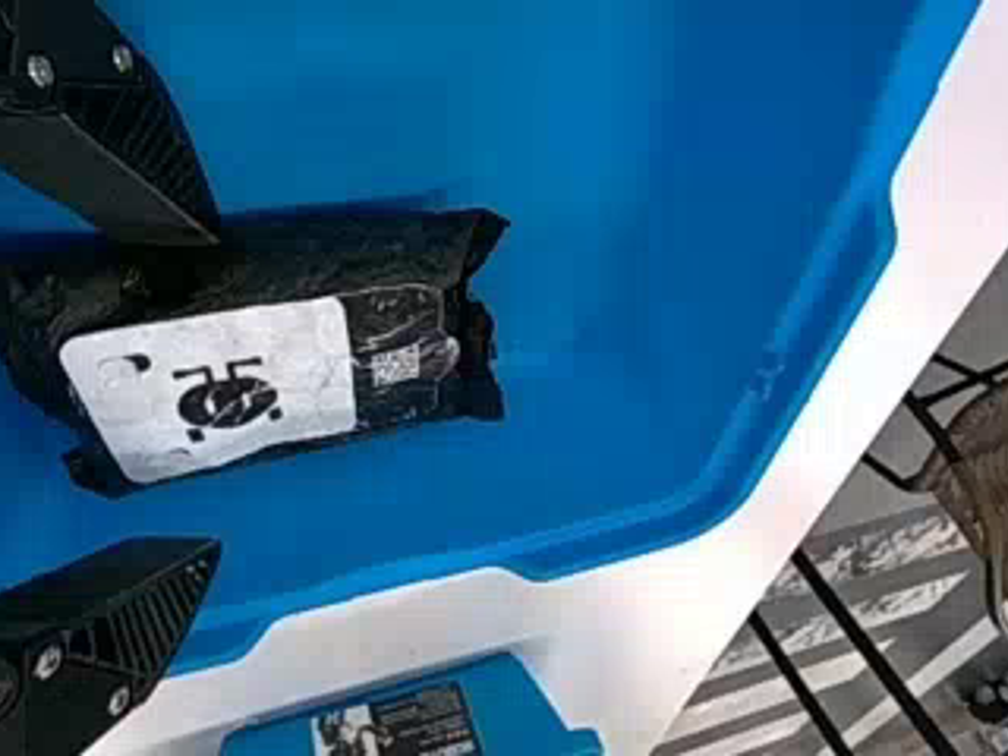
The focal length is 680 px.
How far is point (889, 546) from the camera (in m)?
2.924
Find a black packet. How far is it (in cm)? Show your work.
Position in the image: (285, 341)
Edges: (217, 246), (237, 465)
Apparent span = √((237 − 217)² + (465 − 246)²) = 220 px
Physical span ≈ 6.3 cm
Depth = focal length × physical span ÷ apparent span = 680 × 6.3 ÷ 220 = 19.5 cm
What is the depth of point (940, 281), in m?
0.312
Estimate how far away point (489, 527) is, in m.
0.215
